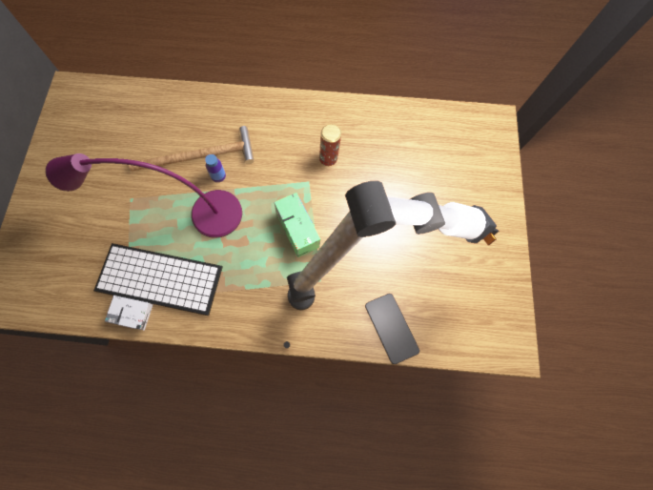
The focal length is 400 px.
camera range to the phone at (x=392, y=329): 991 millimeters
camera range to the spot at pixel (x=367, y=112): 1185 millimeters
camera range to the box at (x=297, y=224): 991 millimeters
camera range to the bottle at (x=214, y=169): 1025 millimeters
